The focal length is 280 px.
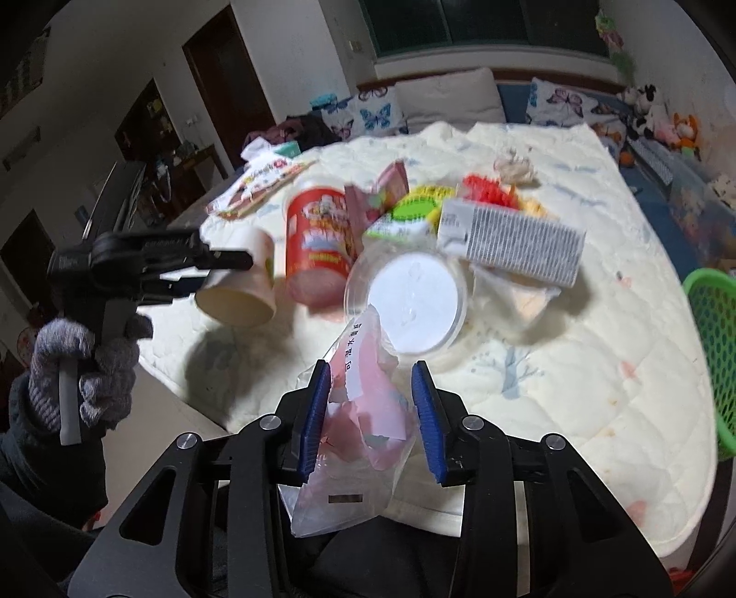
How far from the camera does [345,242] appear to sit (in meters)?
0.25

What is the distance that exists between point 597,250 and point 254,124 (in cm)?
278.6

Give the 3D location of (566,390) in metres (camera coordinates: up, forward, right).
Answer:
(-0.061, 0.145, 0.127)

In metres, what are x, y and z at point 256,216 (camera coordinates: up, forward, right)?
(0.152, 0.494, -0.216)

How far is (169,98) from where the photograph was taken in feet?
6.80

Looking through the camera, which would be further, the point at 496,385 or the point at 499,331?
the point at 499,331

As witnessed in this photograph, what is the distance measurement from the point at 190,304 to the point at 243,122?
8.670 feet

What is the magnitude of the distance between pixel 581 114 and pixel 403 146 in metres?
1.26

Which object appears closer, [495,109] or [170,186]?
[495,109]

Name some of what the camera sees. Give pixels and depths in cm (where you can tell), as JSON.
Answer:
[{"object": "green mesh basket", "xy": [713, 331]}, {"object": "crumpled clear plastic bag", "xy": [359, 428]}, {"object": "dense grey printed panel", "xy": [511, 242], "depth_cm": 17.5}, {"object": "clear tub", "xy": [511, 299]}, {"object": "clear round lid", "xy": [407, 306]}]

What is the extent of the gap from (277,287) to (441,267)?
0.19 metres

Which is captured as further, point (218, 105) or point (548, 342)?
point (218, 105)

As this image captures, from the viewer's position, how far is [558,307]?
190 millimetres

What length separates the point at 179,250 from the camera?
157 millimetres

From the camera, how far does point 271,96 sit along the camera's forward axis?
1.85 meters

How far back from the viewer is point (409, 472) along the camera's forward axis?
14.3 centimetres

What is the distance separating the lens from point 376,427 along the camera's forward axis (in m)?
0.10

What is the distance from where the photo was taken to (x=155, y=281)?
212 millimetres
